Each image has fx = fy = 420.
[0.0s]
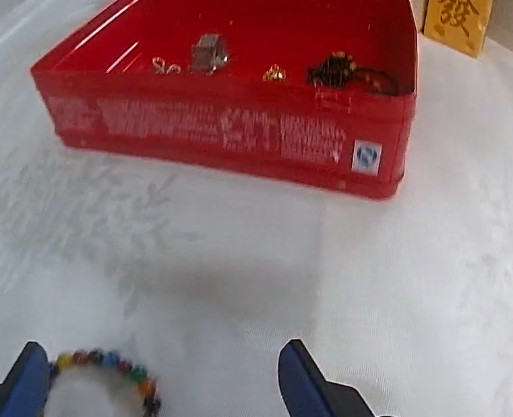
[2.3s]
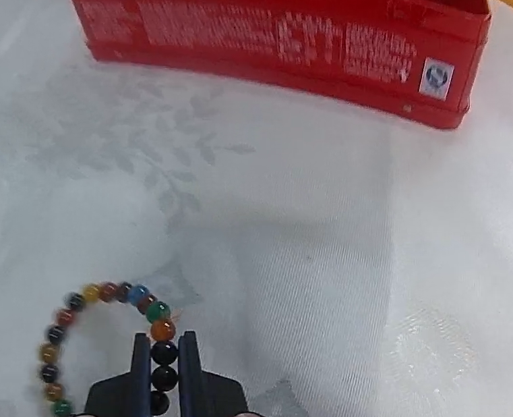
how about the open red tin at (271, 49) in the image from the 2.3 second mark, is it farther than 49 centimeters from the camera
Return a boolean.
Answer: false
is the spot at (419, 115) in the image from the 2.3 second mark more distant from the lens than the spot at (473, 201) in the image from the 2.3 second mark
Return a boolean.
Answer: true
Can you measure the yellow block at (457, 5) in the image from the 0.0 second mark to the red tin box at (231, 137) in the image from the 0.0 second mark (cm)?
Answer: 30.2
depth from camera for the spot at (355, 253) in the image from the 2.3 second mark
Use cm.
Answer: 16.5
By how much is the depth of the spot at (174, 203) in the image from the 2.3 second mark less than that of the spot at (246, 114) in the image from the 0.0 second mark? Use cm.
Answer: 3.9
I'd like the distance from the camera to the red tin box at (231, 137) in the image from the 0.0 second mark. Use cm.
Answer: 23.6
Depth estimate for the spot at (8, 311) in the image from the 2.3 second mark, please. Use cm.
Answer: 15.1
